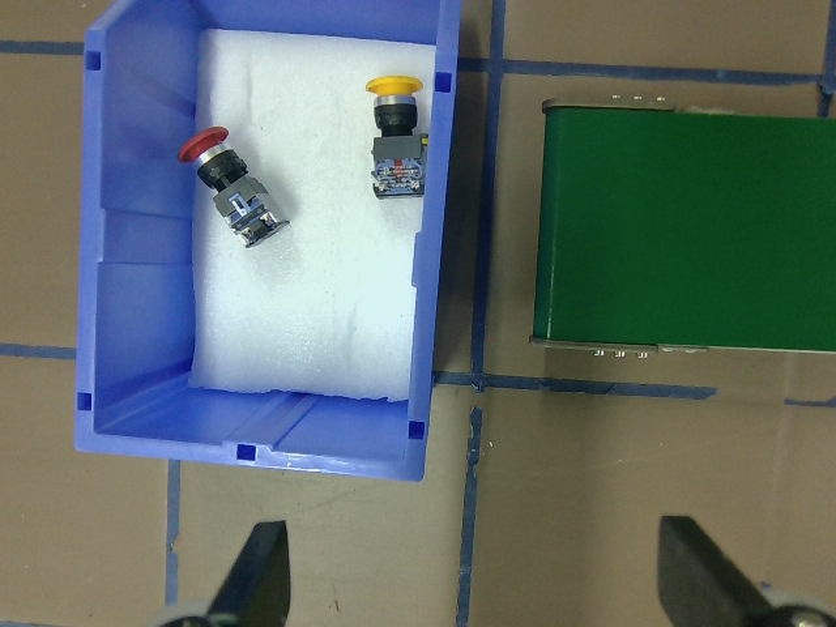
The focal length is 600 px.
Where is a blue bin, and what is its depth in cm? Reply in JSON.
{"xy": [137, 408], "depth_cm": 38.3}
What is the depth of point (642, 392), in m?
0.464
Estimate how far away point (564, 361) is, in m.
0.465
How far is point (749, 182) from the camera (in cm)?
38.1
